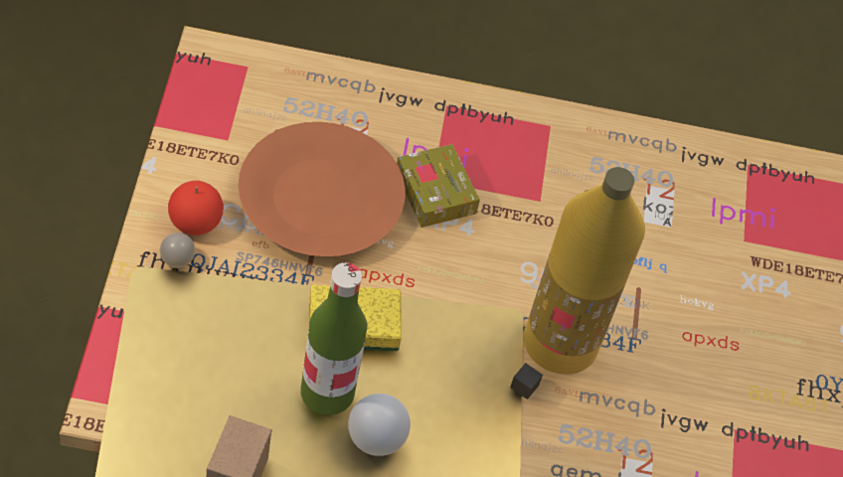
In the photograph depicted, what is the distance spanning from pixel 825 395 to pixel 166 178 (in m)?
0.81

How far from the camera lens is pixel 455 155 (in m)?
2.13

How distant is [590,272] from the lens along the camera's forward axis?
1841 mm

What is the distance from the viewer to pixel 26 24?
3.11 meters

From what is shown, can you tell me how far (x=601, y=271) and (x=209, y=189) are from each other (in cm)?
47.6

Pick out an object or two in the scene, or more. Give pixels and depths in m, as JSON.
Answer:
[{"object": "plate", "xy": [321, 189], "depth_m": 2.108}, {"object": "block", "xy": [526, 381], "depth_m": 1.966}]

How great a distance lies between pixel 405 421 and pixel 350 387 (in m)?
0.07

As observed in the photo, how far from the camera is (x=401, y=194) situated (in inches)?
82.52

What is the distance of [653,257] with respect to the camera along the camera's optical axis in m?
2.12

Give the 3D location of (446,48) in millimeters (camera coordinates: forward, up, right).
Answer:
(3201, 343, 46)

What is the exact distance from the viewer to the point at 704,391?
201.8 cm

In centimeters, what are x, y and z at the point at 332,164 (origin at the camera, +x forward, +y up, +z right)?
(213.1, 8.9, -10.7)

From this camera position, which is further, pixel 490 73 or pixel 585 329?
pixel 490 73

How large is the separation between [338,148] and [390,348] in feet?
0.93

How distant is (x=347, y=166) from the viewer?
2132mm

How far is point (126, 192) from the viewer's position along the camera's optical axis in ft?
9.62

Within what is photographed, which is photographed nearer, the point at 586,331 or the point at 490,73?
the point at 586,331

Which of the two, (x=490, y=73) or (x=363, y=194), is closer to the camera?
(x=363, y=194)
